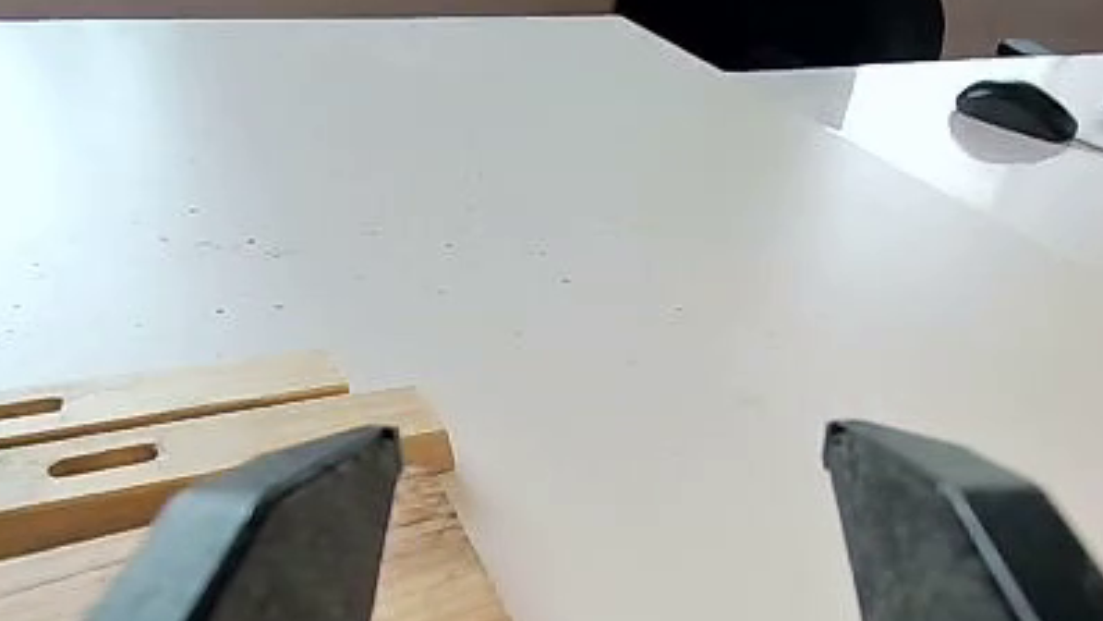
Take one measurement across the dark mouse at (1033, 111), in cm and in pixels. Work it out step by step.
Real size ~ 9.4 cm
Edges: (963, 92), (1075, 123)
Size in the image = sqrt((1075 - 963)**2 + (123 - 92)**2) = 116 px
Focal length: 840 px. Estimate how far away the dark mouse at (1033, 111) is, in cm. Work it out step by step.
Depth = focal length * real size / size in the image = 840 * 9.4 / 116 = 68.1 cm
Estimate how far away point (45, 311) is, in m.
0.359
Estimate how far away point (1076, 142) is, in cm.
70.1
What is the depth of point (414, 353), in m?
0.362
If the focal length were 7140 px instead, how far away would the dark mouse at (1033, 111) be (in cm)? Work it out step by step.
Depth = focal length * real size / size in the image = 7140 * 9.4 / 116 = 578.6 cm
